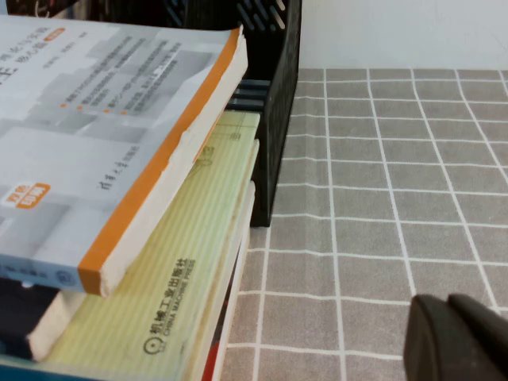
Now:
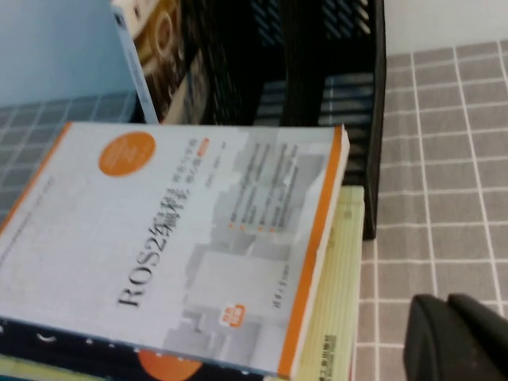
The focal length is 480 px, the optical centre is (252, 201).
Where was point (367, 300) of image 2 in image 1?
[251, 292]
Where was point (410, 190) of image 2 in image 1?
[313, 183]
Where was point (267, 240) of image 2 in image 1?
[114, 121]
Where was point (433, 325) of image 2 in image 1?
on the gripper
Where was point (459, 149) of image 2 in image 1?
[368, 152]
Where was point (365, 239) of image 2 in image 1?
[258, 224]
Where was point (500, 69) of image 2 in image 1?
[411, 93]
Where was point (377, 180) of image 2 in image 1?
[277, 164]
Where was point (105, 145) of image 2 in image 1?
out of view
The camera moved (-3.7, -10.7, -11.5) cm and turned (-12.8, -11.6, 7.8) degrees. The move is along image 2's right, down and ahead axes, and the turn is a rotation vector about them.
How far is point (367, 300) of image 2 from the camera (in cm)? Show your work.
Match in image 1: (251, 292)
Lens distortion: small
Without the rotation = (251, 292) rotated by (12.8, 11.6, -7.8) degrees = (354, 177)
Disparity in y = 177 - 300 = -123 px
Pixels from centre = 177 - 201 = -24 px
Depth = (focal length * move down - pixels from centre * move ahead) / disparity = (480 * (-10.7) - (-24) * (-11.5)) / (-123) = (-5136 - 276) / (-123) = -5412 / (-123) = 44.0 cm
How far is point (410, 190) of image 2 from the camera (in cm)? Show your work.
Match in image 1: (313, 183)
Lens distortion: small
Without the rotation = (313, 183) rotated by (12.8, 11.6, -7.8) degrees = (409, 53)
Disparity in y = 53 - 190 = -137 px
Pixels from centre = 53 - 201 = -148 px
Depth = (focal length * move down - pixels from centre * move ahead) / disparity = (480 * (-10.7) - (-148) * (-11.5)) / (-137) = (-5136 - 1702) / (-137) = -6838 / (-137) = 49.9 cm
